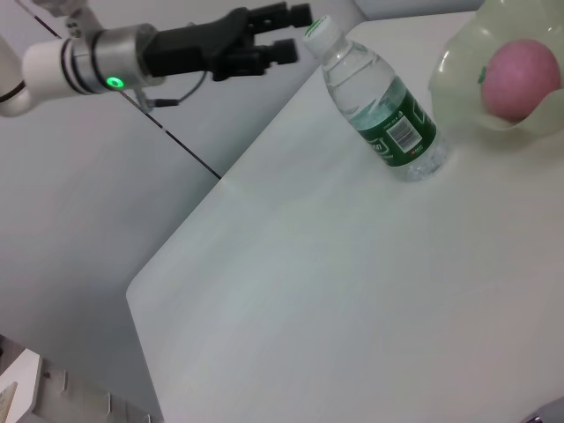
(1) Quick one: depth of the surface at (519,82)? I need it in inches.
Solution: 17.4
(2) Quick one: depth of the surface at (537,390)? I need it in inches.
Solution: 12.6
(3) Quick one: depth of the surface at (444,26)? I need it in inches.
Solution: 27.2
